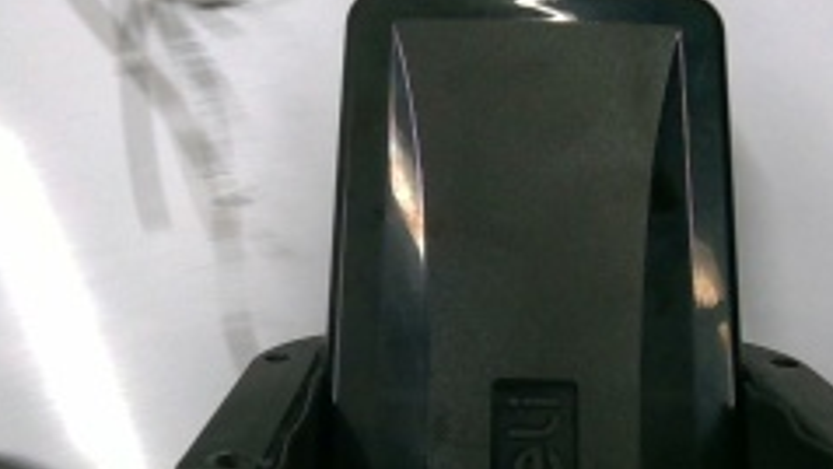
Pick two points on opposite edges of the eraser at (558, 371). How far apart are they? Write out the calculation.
True span ≈ 4.2 cm
Edges: (330, 371), (733, 371)
Span in pixels = 733 − 330 = 403 px
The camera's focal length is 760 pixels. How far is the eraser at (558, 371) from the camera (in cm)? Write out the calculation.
Distance = focal length × true span ÷ span in pixels = 760 × 4.2 ÷ 403 = 7.9 cm
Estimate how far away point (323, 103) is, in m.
0.125
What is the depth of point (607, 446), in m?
0.075
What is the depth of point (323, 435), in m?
0.078
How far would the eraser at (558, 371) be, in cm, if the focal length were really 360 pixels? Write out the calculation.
Distance = focal length × true span ÷ span in pixels = 360 × 4.2 ÷ 403 = 3.8 cm
